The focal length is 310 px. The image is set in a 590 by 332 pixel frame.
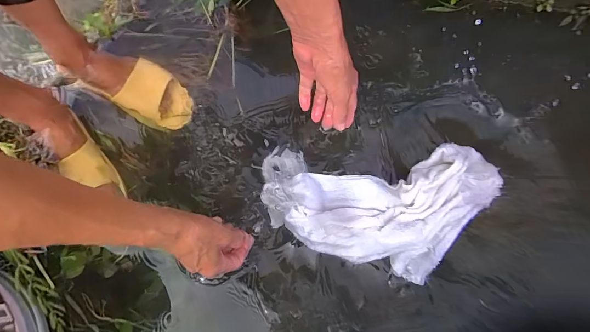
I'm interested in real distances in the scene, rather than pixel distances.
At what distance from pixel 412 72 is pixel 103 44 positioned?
1.664 feet

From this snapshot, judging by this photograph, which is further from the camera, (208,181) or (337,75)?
(208,181)

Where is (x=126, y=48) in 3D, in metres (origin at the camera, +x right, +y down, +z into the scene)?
(-0.285, -0.200, 0.534)

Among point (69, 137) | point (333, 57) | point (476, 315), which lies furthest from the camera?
point (69, 137)

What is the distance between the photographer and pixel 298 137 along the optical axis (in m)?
0.46

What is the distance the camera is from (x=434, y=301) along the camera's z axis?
0.40m

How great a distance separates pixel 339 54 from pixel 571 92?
1.223 ft

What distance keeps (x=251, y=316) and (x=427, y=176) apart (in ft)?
0.99

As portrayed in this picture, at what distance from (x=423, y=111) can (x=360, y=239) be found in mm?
211

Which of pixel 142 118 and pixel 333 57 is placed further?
pixel 142 118

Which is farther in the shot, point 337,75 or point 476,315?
point 476,315

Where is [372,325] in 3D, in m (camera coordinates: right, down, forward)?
(0.094, 0.193, 0.380)

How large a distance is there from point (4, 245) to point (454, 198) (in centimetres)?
47.2

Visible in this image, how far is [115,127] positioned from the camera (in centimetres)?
50.2

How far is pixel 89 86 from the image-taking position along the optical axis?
20.33 inches

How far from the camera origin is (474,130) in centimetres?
45.9

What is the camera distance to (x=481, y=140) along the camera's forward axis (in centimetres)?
45.5

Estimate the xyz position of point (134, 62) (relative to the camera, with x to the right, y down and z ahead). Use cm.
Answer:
(-27.4, -17.7, 53.6)

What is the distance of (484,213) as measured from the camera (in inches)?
17.21

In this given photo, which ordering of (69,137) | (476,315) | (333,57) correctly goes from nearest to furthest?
(333,57), (476,315), (69,137)

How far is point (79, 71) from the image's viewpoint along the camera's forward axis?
0.50 meters

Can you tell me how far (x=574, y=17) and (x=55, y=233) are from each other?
2.214ft

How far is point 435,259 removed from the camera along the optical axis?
0.42 meters
